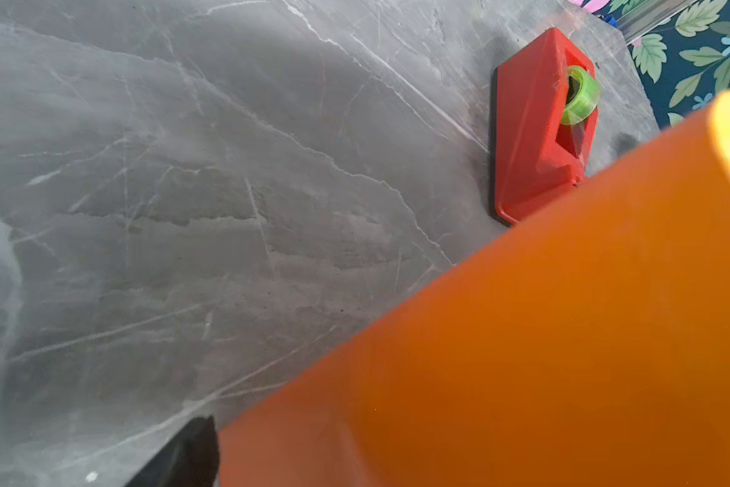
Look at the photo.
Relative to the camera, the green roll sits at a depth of 33 centimetres.
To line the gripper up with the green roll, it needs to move 16 centimetres to the right.
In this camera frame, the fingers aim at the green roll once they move up.
